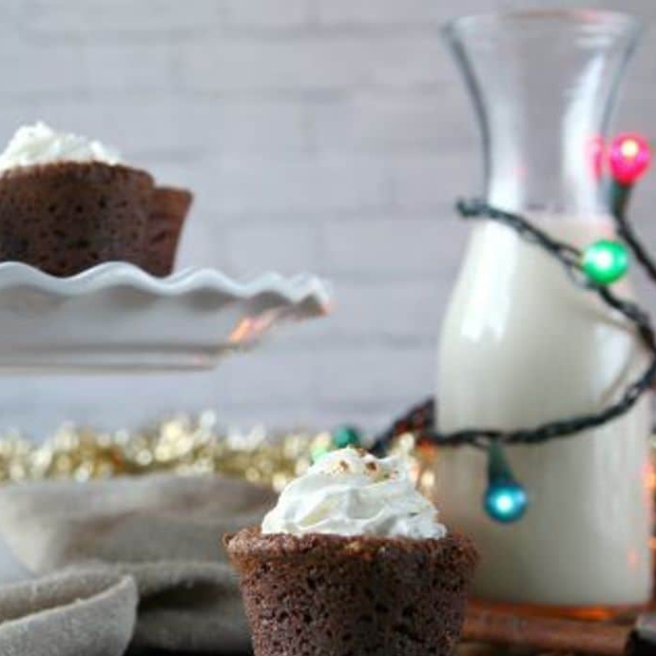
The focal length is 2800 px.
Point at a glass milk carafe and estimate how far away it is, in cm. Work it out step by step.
Position in the image: (546, 320)
Endpoints: (532, 15), (555, 603)
Size in pixels = √((555 − 532)² + (603 − 15)²) = 588 px
True size ≈ 18.4 cm
Distance = focal length × true size / size in pixels = 2800 × 18.4 / 588 = 87.6 cm
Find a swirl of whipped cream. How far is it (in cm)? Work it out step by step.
Position in the image: (355, 499)
Endpoints: (277, 499), (434, 507)
Size in pixels = √((434 − 277)² + (507 − 499)²) = 157 px
True size ≈ 3.8 cm
Distance = focal length × true size / size in pixels = 2800 × 3.8 / 157 = 67.8 cm
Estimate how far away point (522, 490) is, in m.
0.866
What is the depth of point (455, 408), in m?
0.886
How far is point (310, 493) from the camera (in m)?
0.672
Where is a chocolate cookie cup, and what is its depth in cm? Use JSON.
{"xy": [355, 635], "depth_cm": 65.4}
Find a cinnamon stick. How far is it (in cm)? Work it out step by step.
Position in the image: (548, 633)
Endpoints: (463, 624), (631, 642)
Size in pixels = √((631 − 463)² + (642 − 624)²) = 169 px
True size ≈ 4.8 cm
Distance = focal length × true size / size in pixels = 2800 × 4.8 / 169 = 79.5 cm
